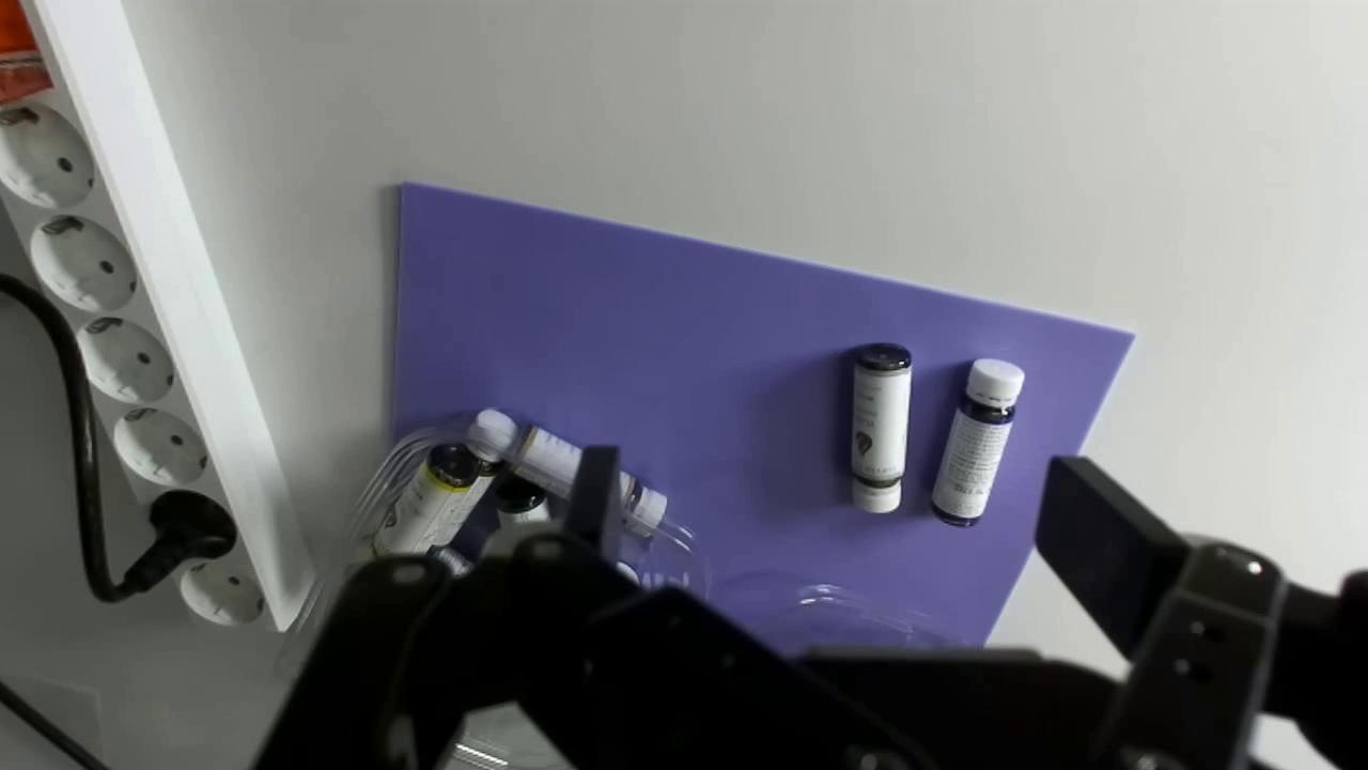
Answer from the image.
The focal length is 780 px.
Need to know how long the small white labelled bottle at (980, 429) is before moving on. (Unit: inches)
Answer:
3.2
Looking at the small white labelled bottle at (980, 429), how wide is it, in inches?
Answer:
0.9
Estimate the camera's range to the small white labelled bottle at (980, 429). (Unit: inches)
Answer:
13.6
